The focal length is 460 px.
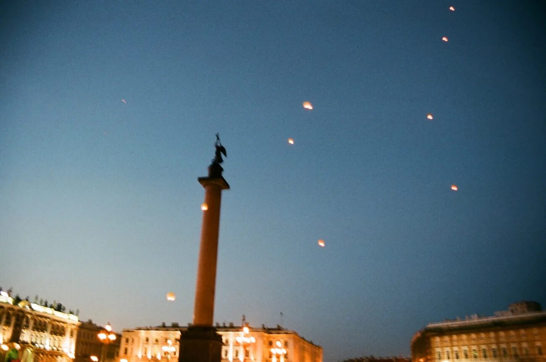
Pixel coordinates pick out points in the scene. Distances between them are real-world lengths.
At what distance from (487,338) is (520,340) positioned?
17.0ft

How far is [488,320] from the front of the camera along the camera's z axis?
237ft

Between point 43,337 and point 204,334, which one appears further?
point 43,337

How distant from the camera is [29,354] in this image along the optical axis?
218 feet

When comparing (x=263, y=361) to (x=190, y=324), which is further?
(x=263, y=361)

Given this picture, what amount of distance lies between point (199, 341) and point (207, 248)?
517 centimetres

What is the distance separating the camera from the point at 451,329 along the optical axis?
74.0m

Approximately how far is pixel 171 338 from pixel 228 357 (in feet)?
33.6

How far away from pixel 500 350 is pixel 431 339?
11.4 m

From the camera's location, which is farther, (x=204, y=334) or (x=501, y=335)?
(x=501, y=335)

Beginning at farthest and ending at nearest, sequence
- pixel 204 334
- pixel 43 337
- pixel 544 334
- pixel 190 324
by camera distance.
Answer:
pixel 43 337 → pixel 544 334 → pixel 190 324 → pixel 204 334

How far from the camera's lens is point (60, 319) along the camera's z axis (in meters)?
79.8

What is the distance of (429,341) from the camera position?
7644 cm

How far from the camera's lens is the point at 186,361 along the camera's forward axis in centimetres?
2367

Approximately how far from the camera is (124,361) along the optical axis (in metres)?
27.6

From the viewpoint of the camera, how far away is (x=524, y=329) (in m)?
64.7

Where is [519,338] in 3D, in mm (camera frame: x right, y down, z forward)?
(34734, 22141, 65000)

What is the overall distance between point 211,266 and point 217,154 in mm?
7282

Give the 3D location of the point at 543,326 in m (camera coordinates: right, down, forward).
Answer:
(36.54, 19.73, 62.44)

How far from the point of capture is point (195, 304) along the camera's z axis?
82.9 ft

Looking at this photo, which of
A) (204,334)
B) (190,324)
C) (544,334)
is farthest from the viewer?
(544,334)

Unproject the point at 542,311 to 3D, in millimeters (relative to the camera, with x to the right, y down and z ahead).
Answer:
(40161, 19532, 68938)

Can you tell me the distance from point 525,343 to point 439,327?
15.1 metres
